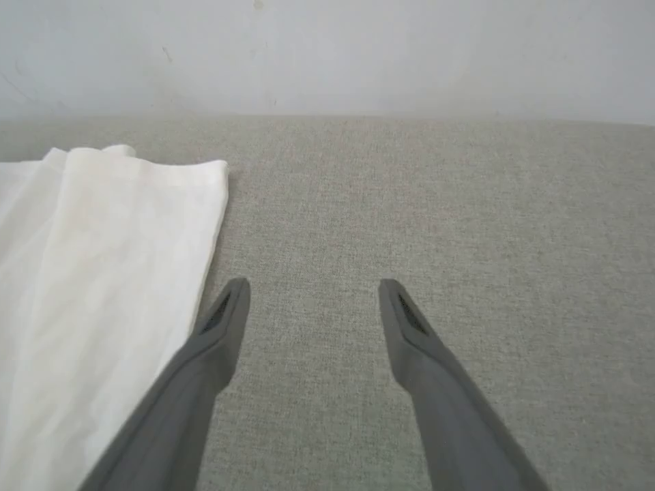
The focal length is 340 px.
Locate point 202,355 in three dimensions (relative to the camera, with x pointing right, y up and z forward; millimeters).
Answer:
(-28, -25, 74)

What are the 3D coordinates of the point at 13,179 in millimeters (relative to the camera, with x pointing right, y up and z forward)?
(-252, 53, 254)

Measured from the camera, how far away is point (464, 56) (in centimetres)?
35.7

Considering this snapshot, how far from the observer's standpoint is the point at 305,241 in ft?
0.67

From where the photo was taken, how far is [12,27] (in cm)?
37.2

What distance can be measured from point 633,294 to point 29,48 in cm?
64.5

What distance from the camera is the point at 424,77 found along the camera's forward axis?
1.259 feet

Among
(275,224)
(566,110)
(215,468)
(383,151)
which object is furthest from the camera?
(566,110)

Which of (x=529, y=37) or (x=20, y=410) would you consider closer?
(x=20, y=410)

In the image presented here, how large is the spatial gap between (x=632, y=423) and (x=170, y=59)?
508 mm

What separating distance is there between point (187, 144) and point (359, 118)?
146mm

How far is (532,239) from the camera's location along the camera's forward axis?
0.20m

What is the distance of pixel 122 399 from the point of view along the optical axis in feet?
0.50

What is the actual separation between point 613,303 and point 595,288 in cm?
1.0

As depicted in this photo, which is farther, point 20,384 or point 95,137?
point 95,137

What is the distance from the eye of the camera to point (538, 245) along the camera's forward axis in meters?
0.20

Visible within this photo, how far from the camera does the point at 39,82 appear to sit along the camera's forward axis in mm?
440

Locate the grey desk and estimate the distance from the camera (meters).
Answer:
(529, 219), 0.212 meters
